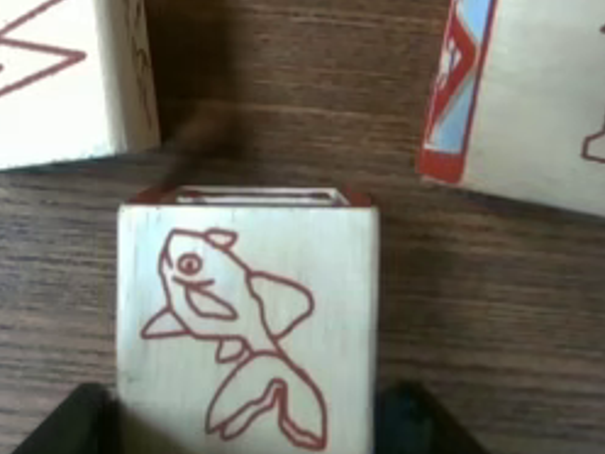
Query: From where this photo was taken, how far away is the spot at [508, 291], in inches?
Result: about 4.8 in
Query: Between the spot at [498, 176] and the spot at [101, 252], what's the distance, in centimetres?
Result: about 6.1 cm
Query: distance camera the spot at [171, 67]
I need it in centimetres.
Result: about 11.7 cm
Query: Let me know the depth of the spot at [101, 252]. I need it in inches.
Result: about 4.7 in
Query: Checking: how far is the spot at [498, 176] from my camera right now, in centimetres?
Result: about 9.0 cm
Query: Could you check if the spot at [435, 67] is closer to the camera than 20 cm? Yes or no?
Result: yes
